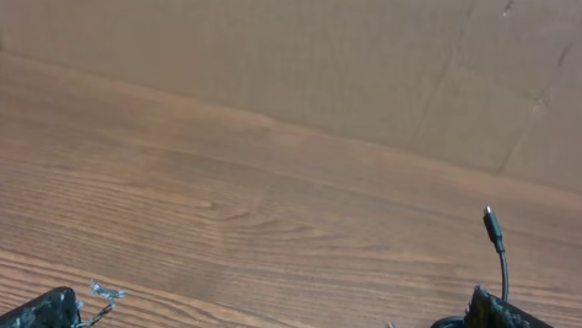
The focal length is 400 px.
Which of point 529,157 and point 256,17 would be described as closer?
point 256,17

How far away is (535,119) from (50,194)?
0.633m

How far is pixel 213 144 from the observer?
1.651 ft

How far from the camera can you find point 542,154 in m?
0.618

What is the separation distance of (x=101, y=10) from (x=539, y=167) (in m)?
0.704

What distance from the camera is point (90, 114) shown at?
1.636 feet

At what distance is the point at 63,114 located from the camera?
48.4cm

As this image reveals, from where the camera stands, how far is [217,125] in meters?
0.552

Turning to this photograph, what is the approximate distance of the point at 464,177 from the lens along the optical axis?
1.925 ft

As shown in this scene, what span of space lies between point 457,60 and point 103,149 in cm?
47.5

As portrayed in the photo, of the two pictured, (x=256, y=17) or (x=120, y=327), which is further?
(x=256, y=17)

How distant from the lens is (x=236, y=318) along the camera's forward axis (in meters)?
0.288

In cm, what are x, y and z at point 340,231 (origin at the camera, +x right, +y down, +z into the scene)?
(5.0, 6.9, 40.8)

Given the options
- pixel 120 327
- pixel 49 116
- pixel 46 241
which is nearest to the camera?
pixel 120 327

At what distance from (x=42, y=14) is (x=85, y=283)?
1.594ft

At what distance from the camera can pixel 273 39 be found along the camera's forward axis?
57.1cm

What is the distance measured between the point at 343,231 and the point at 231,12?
346 mm

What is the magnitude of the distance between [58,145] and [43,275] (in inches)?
7.50

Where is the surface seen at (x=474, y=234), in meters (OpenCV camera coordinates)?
(0.210, 0.080, 0.460)

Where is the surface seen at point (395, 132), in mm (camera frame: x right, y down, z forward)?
(161, -49, 619)

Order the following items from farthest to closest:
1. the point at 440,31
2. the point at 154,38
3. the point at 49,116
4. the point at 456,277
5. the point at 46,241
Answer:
the point at 154,38, the point at 440,31, the point at 49,116, the point at 456,277, the point at 46,241

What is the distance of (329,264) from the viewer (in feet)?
1.181

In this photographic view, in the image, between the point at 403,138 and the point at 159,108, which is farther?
the point at 403,138
